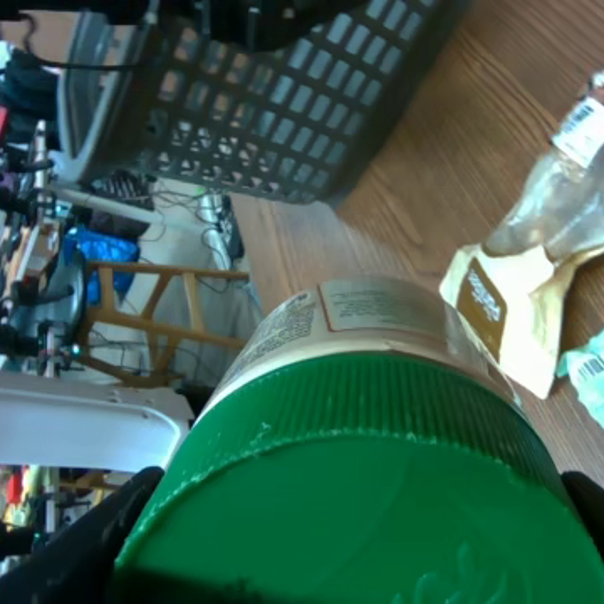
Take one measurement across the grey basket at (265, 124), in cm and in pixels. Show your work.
True size ~ 38.0 cm
Edge pixels: (59, 101), (408, 101)
Size in pixels = 408 - 59 = 349 px
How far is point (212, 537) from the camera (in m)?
0.070
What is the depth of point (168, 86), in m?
0.450
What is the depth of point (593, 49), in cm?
42.9
